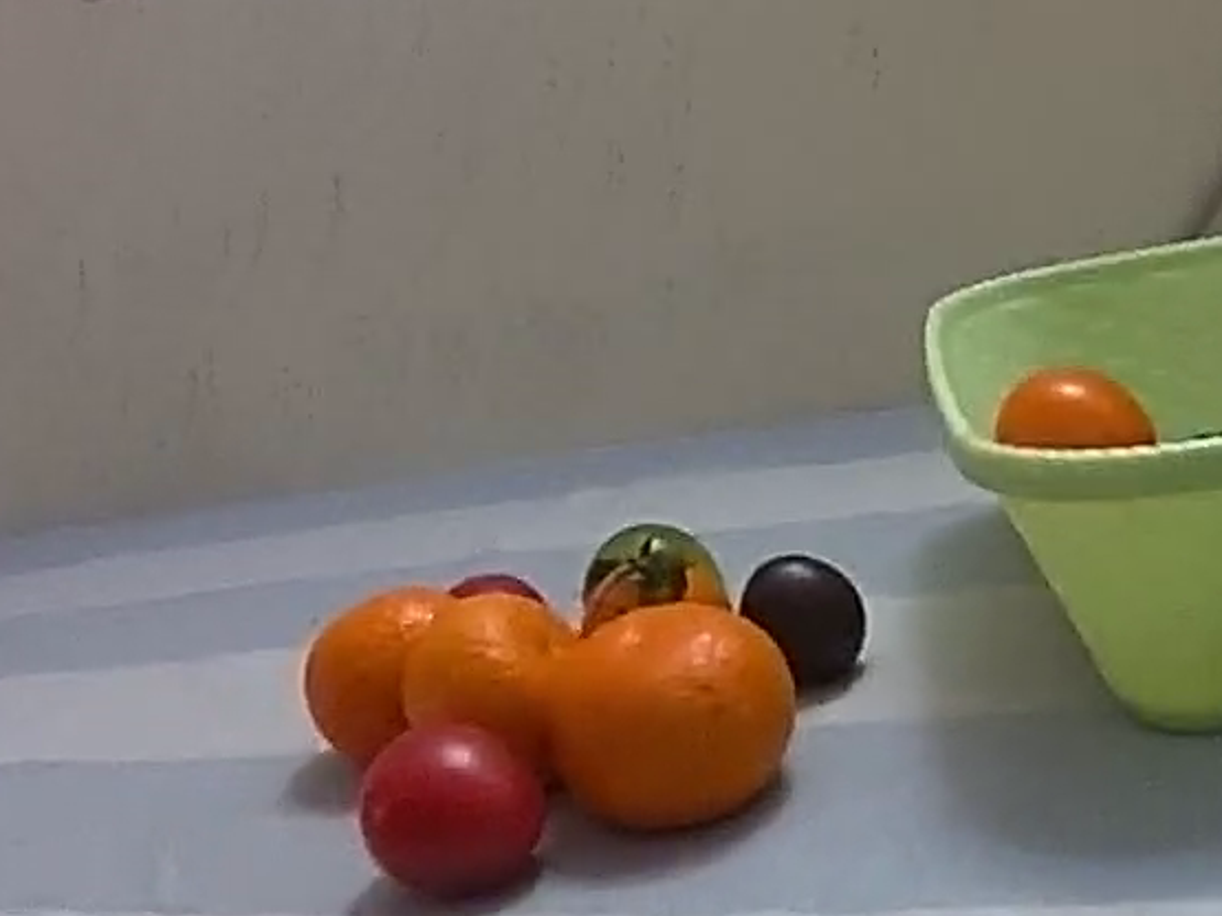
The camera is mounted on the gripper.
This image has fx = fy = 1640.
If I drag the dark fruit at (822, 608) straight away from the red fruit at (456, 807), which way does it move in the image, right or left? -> Right
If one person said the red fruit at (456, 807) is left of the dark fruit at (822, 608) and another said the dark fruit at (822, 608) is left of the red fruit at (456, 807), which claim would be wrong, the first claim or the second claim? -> The second claim
